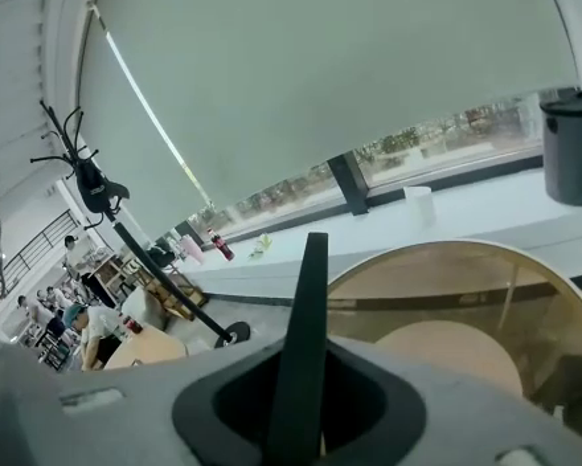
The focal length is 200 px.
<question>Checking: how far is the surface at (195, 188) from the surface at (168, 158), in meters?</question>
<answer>0.270</answer>
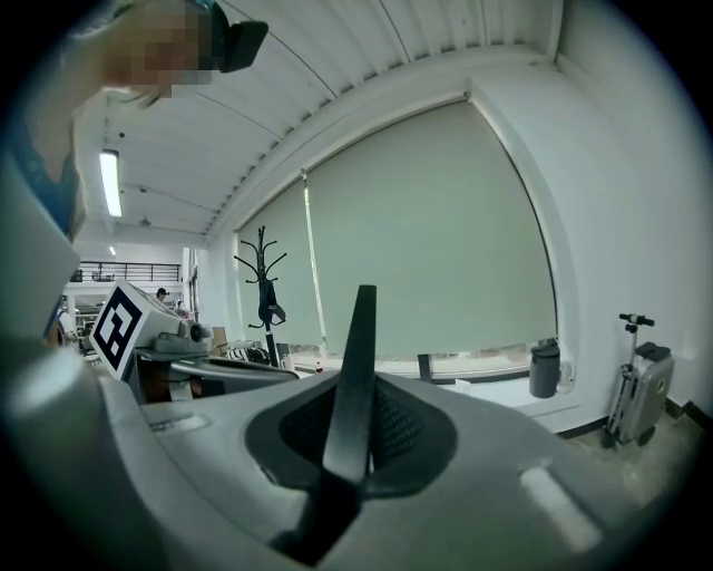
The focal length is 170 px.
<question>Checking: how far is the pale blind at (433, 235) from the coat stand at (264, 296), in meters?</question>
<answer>1.191</answer>
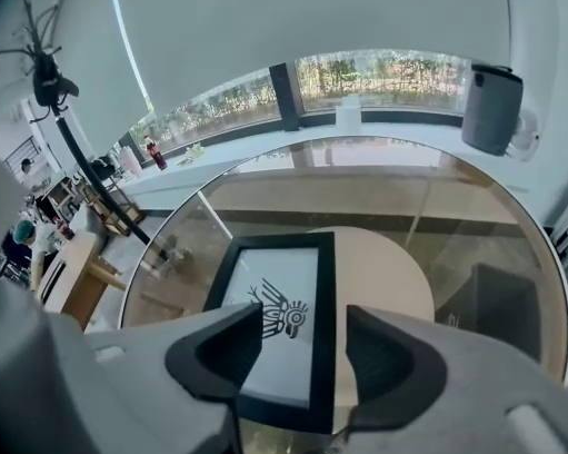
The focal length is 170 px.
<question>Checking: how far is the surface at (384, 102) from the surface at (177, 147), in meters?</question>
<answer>1.404</answer>
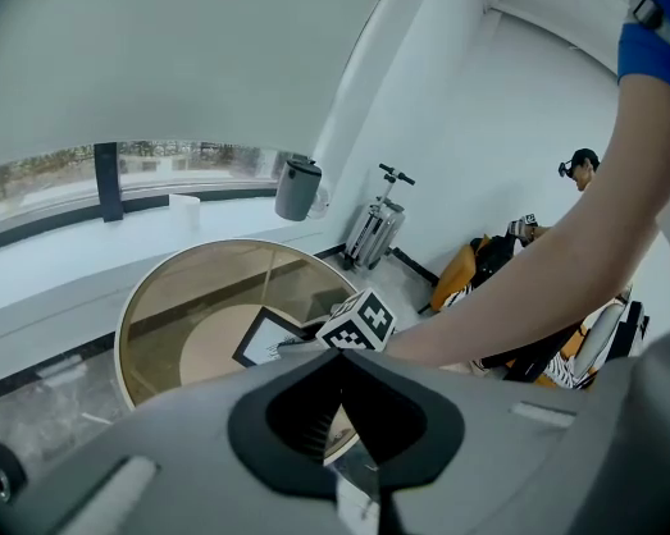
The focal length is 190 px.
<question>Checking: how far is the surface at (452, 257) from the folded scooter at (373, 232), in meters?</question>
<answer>0.957</answer>
